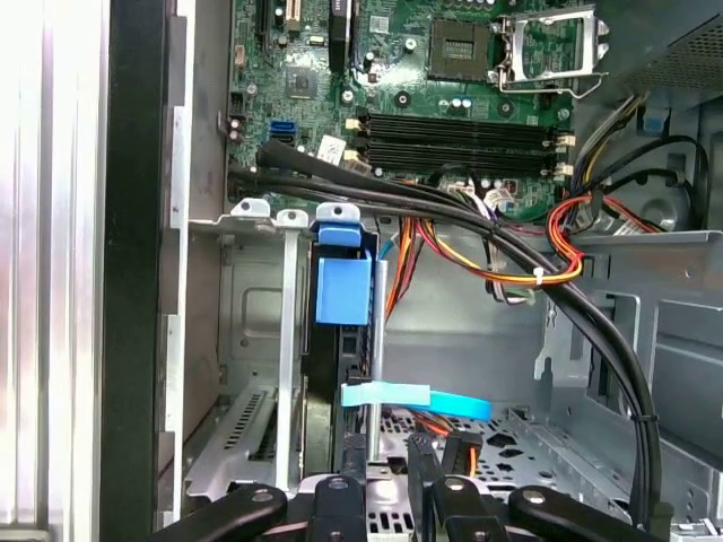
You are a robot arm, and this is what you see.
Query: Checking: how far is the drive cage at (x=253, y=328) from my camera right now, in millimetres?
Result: 328 millimetres
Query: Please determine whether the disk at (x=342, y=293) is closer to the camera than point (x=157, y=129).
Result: no
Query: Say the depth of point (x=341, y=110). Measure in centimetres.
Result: 31 centimetres
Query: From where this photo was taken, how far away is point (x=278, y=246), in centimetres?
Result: 33 centimetres
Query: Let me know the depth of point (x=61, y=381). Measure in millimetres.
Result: 327 millimetres
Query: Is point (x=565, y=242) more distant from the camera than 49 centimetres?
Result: no
